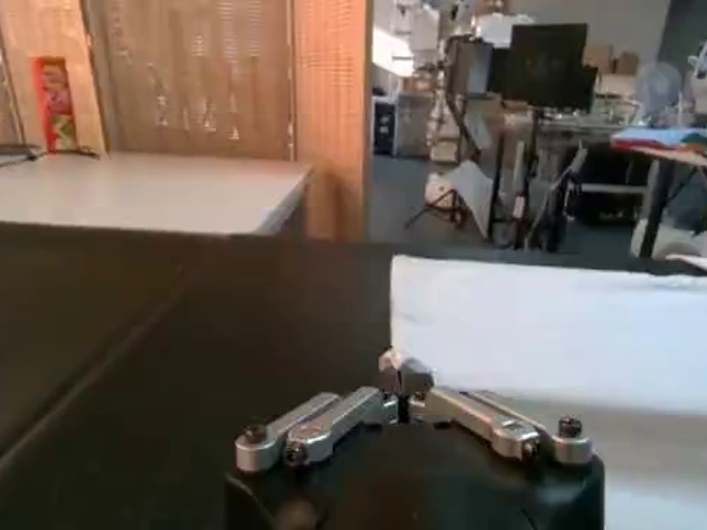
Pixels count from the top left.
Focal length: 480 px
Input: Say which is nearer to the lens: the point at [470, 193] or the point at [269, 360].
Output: the point at [269, 360]
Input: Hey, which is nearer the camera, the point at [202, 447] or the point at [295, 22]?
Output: Pretty sure it's the point at [202, 447].
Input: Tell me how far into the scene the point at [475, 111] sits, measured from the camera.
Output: Its depth is about 12.2 ft.
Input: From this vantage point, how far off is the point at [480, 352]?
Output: It's roughly 1.2 ft from the lens.
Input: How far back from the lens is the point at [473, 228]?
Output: Roughly 11.1 ft.
